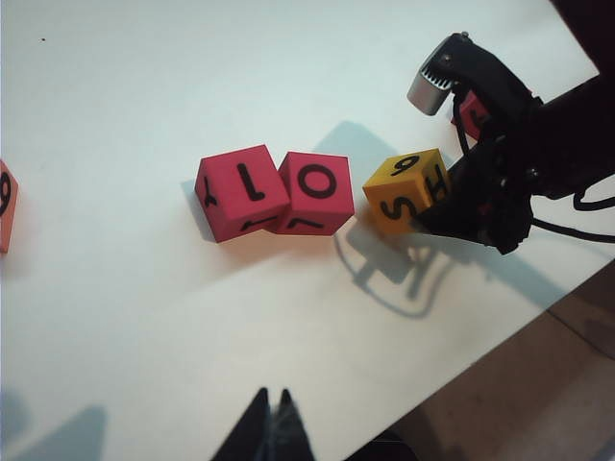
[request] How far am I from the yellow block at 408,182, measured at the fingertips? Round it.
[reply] around 0.26 metres
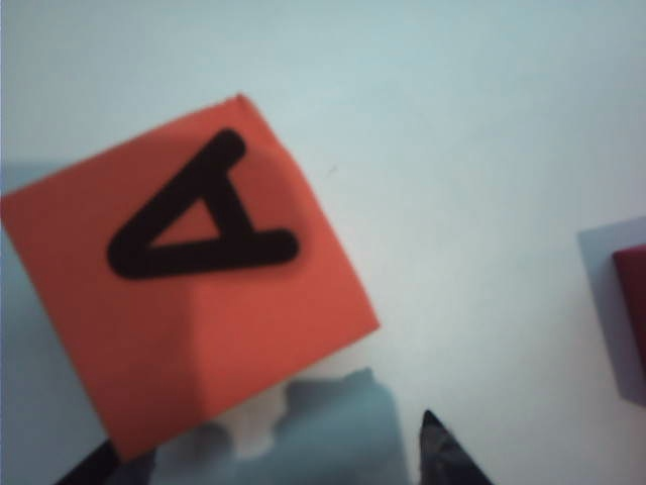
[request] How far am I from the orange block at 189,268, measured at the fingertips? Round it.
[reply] around 0.04 metres
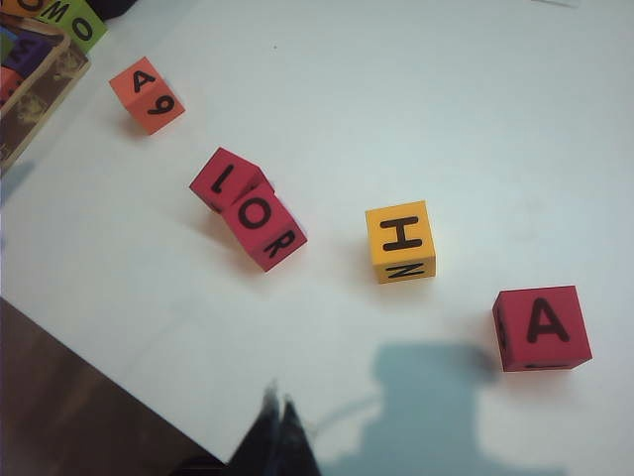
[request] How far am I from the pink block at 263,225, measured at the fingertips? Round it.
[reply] around 0.30 metres
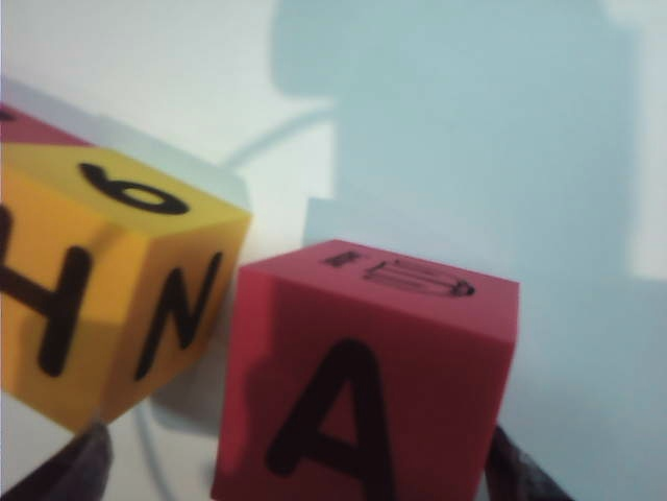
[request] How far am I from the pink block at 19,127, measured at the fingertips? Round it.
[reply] around 0.11 metres
